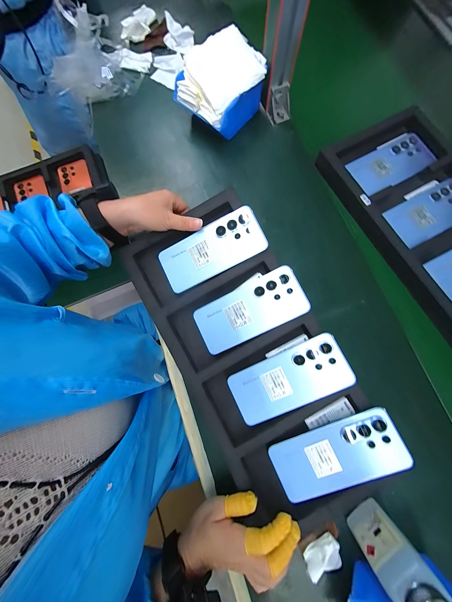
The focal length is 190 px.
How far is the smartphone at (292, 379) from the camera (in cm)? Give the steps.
Edges: (236, 404), (344, 355)
Physical size parallel to the image plane ≈ 17.3 cm
Size in the image = √((344 - 236)² + (404 - 355)²) = 119 px
Depth = focal length · physical size / size in the image = 190 · 17.3 / 119 = 27.6 cm
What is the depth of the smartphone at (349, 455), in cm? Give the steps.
Edges: (279, 479), (400, 435)
Physical size parallel to the image plane ≈ 17.6 cm
Size in the image = √((400 - 279)² + (479 - 435)²) = 129 px
Depth = focal length · physical size / size in the image = 190 · 17.6 / 129 = 25.9 cm
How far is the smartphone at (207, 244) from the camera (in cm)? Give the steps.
Edges: (164, 273), (259, 224)
Physical size parallel to the image plane ≈ 17.2 cm
Size in the image = √((259 - 164)² + (273 - 224)²) = 107 px
Depth = focal length · physical size / size in the image = 190 · 17.2 / 107 = 30.5 cm
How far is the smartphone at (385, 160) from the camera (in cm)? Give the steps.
Edges: (356, 182), (426, 145)
Physical size parallel to the image plane ≈ 14.8 cm
Size in the image = √((426 - 356)² + (182 - 145)²) = 79 px
Depth = focal length · physical size / size in the image = 190 · 14.8 / 79 = 35.6 cm
